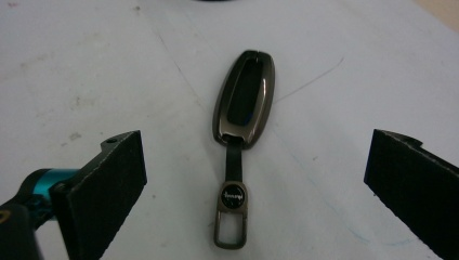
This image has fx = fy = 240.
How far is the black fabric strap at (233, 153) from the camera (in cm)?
16.6
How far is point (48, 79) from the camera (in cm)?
20.8
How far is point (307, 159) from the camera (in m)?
0.173
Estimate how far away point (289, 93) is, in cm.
19.6
